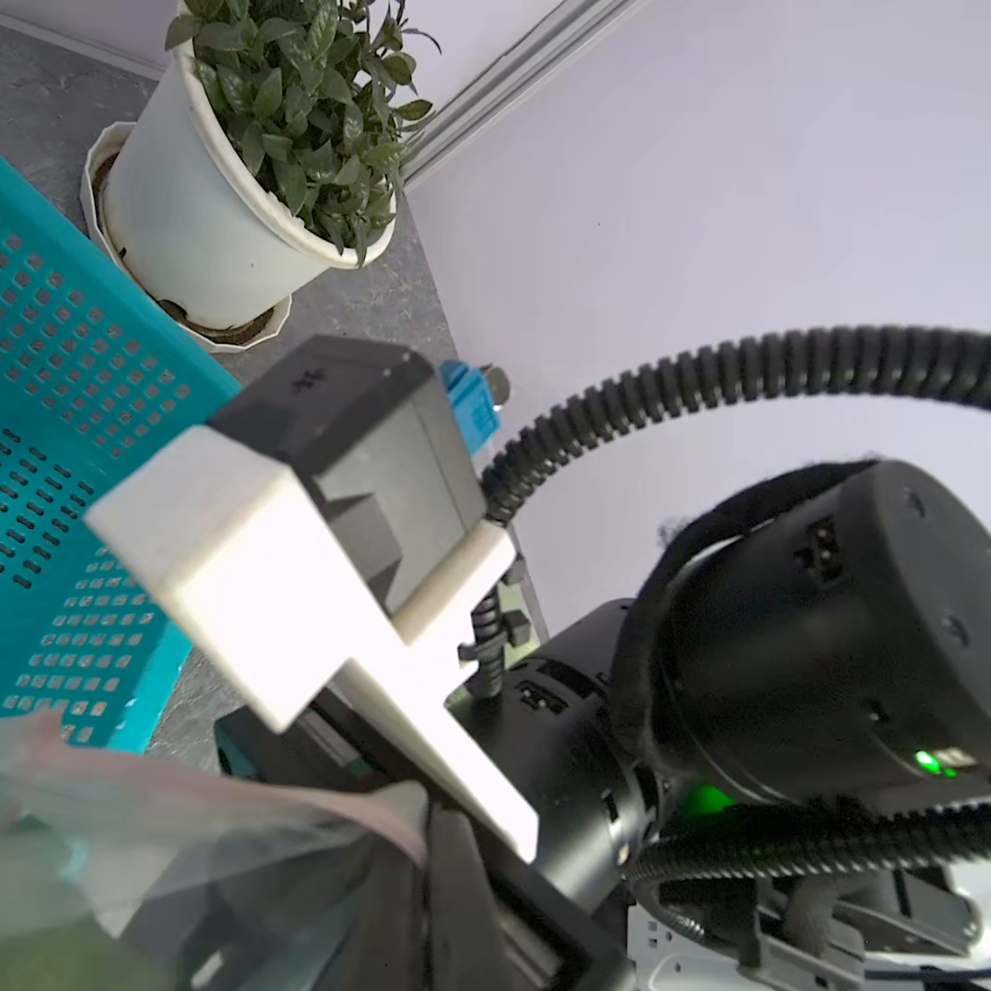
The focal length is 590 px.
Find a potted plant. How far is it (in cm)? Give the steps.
Position in the image: (252, 184)
Opposite edges: (142, 114), (396, 193)
Size in the image = sqrt((396 - 142)^2 + (193 - 114)^2) = 266 px
True size: about 15.6 cm
Depth = focal length * true size / size in the image = 590 * 15.6 / 266 = 34.6 cm
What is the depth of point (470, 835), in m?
0.088
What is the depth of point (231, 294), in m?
0.410
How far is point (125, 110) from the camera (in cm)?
44.6
